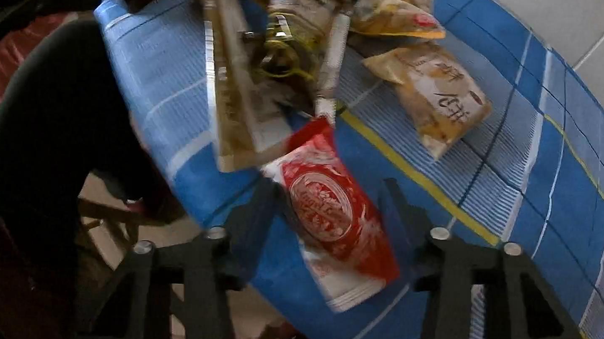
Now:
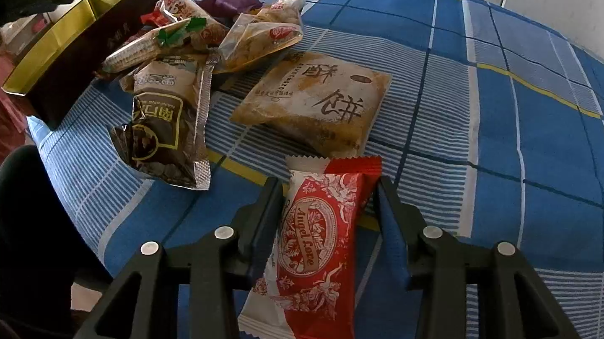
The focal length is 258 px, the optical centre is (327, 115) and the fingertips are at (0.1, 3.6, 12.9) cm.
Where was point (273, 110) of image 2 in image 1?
[402, 77]
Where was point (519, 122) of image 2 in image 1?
[557, 176]
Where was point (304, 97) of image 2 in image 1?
[430, 83]
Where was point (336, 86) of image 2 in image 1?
[456, 91]
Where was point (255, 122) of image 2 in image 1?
[384, 78]
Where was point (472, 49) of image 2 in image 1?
[544, 99]
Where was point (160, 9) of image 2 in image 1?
out of view
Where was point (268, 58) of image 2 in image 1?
[403, 37]
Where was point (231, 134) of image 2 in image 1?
[353, 88]
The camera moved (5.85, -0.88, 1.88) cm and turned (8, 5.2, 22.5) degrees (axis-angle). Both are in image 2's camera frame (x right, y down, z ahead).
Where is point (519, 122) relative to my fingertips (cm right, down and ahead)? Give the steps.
In image 1: (557, 176)
Lens distortion: too large to triangulate
Depth by eye ~ 15.1 cm
Right of the camera ~ 14.1 cm
Down from the camera ~ 0.6 cm
Offset = (right, down, depth) - fingertips = (14.1, 0.6, 15.1) - (0.1, 3.6, 12.9) = (14.0, -3.0, 2.2) cm
Between the fingers? no
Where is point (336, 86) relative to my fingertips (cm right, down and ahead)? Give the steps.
In image 1: (456, 91)
Lens distortion: too large to triangulate
Depth by eye ~ 14.5 cm
Right of the camera = (x - centre x) * depth / focal length = (336 - 327) * 14.5 / 258 = 0.5 cm
Down from the camera = (y - centre y) * depth / focal length = (86 - 115) * 14.5 / 258 = -1.6 cm
Offset = (right, down, depth) - fingertips = (0.5, -1.6, 14.5) - (0.1, 3.6, 12.9) = (0.4, -5.2, 1.6) cm
Between the fingers? no
